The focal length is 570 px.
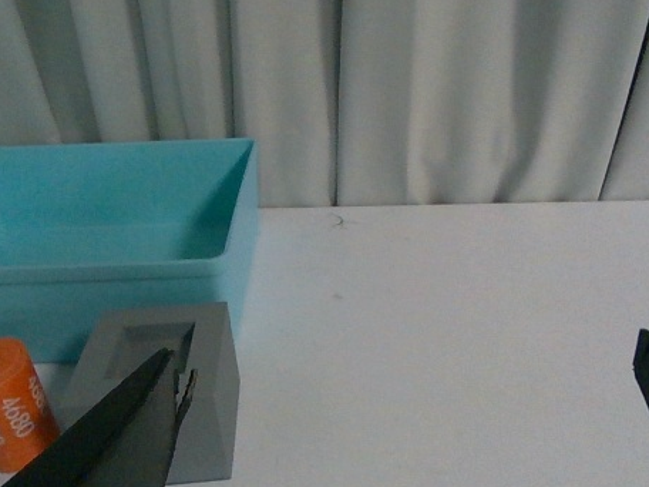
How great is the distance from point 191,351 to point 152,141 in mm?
319

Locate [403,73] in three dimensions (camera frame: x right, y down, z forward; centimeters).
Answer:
(8.2, -17.6, 57.8)

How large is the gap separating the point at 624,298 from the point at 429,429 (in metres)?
0.254

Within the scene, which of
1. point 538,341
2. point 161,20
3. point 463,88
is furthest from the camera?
point 463,88

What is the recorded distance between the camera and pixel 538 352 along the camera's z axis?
0.474 m

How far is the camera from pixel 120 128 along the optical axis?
0.630 metres

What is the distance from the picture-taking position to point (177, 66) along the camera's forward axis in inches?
23.07

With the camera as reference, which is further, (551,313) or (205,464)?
(551,313)

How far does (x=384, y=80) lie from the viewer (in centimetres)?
58.6

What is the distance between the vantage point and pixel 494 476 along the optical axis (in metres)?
0.378

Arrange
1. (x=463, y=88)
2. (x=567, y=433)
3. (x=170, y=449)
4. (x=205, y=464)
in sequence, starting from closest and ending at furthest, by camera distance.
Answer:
(x=170, y=449), (x=205, y=464), (x=567, y=433), (x=463, y=88)

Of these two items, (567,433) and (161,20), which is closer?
(567,433)

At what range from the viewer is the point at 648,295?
0.533 metres

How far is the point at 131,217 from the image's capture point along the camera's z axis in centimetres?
65.6

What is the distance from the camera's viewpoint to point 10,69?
596 mm

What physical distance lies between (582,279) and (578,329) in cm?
8.0

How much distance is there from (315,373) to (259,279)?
14.0cm

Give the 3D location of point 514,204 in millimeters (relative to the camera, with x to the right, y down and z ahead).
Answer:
(233, -48, 686)

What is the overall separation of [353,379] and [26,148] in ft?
1.437

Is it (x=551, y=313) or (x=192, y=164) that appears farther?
(x=192, y=164)

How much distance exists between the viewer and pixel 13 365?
0.364 meters

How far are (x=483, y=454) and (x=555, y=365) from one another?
114 mm

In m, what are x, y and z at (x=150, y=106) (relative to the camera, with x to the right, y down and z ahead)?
(-0.194, -0.153, 0.630)
